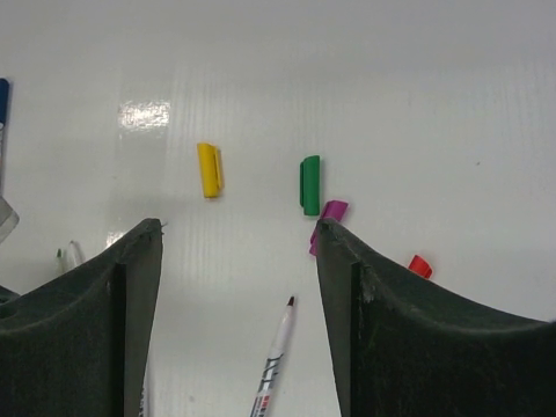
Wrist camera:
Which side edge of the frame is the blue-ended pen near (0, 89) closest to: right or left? Left
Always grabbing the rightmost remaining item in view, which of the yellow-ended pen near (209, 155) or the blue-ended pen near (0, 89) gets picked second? The blue-ended pen
